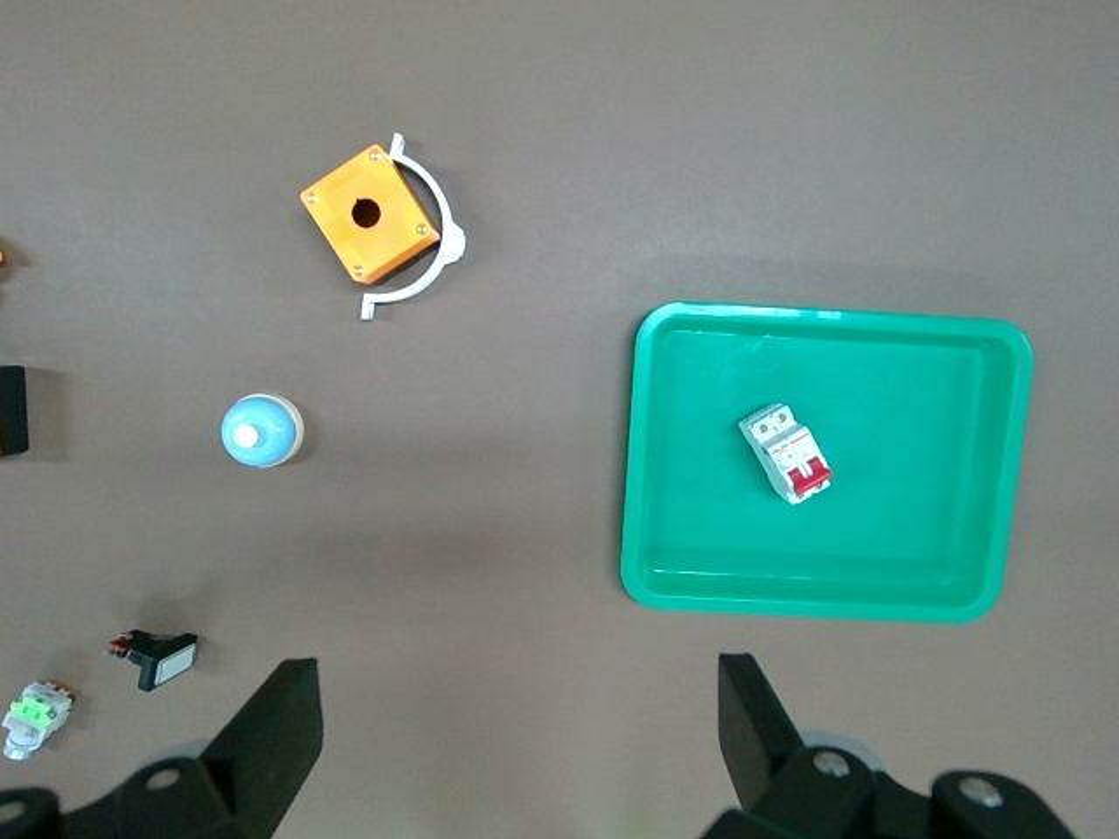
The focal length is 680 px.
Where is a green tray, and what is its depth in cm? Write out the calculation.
Location: (637, 455)
Opposite edges: (629, 453), (1018, 474)
Span in the image = sqrt((1018 - 629)^2 + (474 - 453)^2) = 390 px
Actual span: about 32.8 cm
Depth = focal length * actual span / span in the image = 680 * 32.8 / 390 = 57.2 cm
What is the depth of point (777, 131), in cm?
55.8
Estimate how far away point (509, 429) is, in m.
0.592
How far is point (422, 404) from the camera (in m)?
0.589
